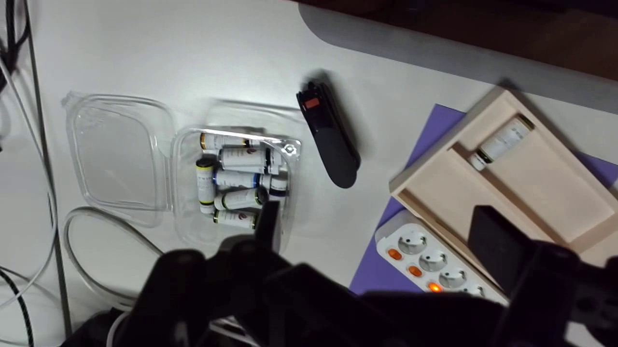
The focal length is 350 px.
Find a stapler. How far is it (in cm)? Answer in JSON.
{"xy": [332, 141], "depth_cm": 40.6}
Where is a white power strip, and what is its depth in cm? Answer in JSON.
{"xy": [403, 232], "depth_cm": 47.9}
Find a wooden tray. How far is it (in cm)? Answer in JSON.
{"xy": [487, 180], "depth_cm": 45.1}
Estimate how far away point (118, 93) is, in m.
0.458
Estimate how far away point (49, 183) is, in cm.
52.8
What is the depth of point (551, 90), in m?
0.418
